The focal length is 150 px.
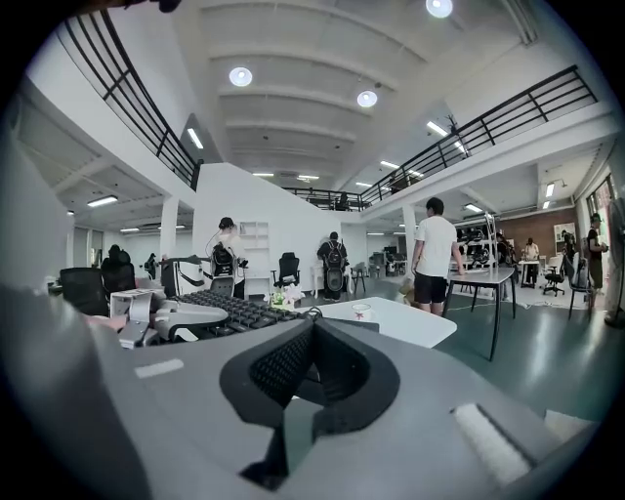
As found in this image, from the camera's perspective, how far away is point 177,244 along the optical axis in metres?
4.23

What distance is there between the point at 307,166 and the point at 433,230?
7090 mm

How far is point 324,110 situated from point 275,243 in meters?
4.94

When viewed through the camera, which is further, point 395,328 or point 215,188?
point 215,188

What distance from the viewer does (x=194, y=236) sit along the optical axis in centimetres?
299.0

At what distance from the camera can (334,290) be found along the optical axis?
9.708 feet

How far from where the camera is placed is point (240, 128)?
433.0 centimetres

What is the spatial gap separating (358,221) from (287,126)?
455.8cm

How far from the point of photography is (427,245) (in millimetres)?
1498

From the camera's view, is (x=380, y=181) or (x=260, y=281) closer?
(x=260, y=281)

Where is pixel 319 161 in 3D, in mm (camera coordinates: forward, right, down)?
(6674, 222, -4254)

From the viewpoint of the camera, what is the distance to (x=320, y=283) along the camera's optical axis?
371.7cm

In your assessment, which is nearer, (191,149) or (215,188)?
(215,188)

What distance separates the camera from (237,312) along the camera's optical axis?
21.8cm

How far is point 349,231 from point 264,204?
3.75 m

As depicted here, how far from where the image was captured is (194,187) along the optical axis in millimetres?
3050

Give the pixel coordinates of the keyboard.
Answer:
[229,310]

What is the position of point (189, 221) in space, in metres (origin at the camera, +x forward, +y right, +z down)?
(4.170, -4.338, -0.923)
